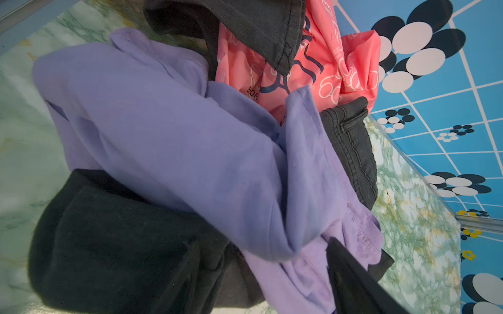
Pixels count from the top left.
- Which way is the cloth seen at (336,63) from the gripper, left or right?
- Right
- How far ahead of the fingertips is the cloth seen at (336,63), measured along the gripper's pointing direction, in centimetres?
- 20.5 cm
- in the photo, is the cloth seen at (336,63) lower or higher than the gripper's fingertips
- Higher
